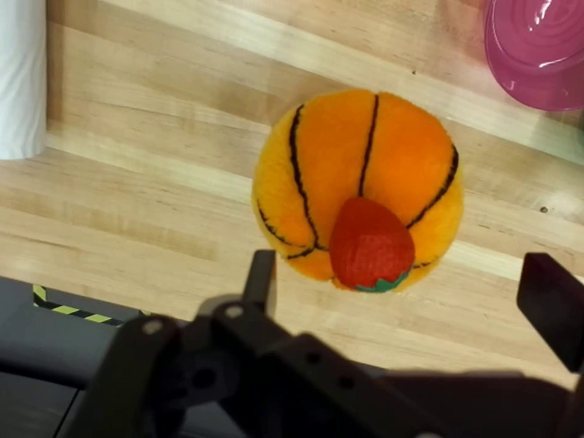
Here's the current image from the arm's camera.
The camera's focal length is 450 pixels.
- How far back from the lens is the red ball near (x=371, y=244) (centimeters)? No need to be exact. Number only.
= 21
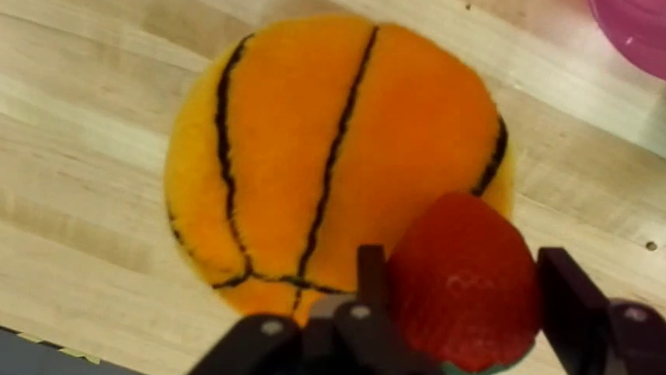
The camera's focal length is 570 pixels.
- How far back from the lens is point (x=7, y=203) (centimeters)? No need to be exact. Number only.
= 36
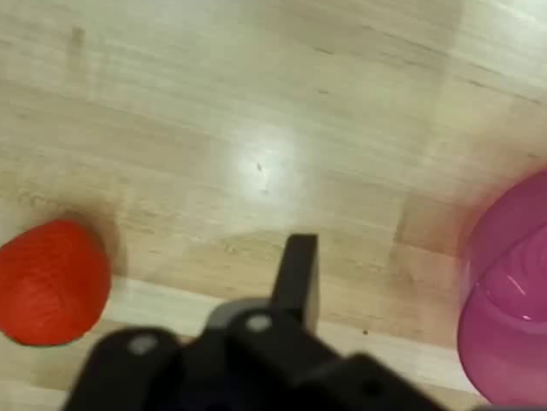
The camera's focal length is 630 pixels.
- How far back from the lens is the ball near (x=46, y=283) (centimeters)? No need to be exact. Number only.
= 24
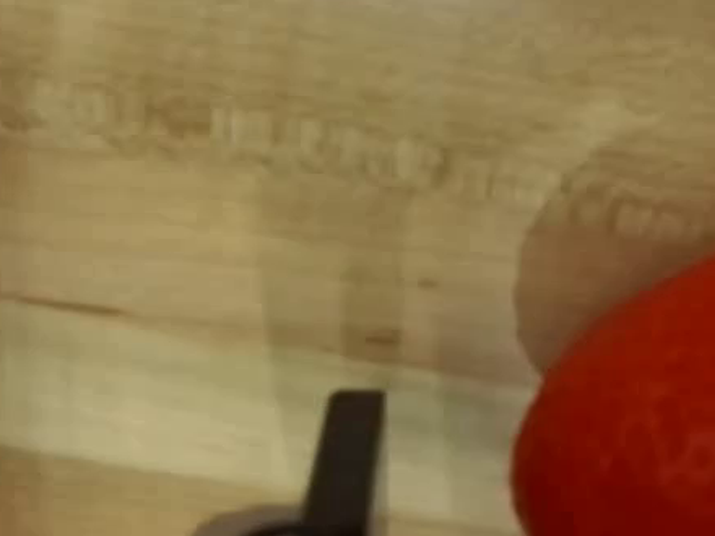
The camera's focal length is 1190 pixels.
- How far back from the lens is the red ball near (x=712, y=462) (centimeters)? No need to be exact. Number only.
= 12
